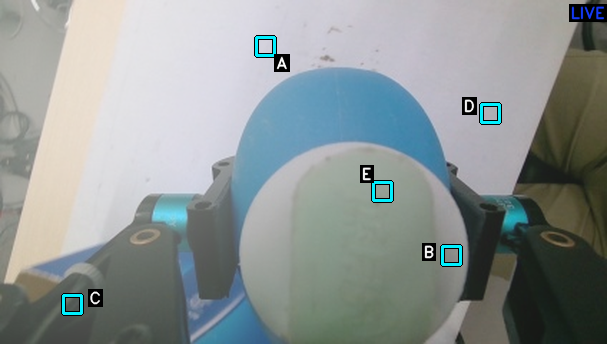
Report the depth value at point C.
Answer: Maybe 65mm.
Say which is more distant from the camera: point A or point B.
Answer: That's point A.
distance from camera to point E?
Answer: Maybe 64mm.
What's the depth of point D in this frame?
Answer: Around 333mm.
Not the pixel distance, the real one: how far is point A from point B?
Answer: It comes to 349mm.
